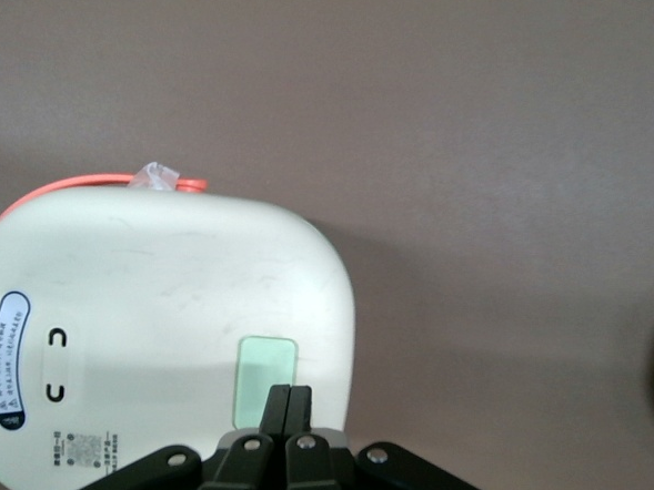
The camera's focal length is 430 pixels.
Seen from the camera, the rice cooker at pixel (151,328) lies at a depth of 7.2 in.
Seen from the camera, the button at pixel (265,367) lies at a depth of 7.3 in.
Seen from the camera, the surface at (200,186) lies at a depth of 8.8 in.
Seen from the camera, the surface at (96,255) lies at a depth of 7.2 in.
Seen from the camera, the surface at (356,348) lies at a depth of 14.6 in.
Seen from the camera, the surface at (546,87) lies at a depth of 14.1 in.
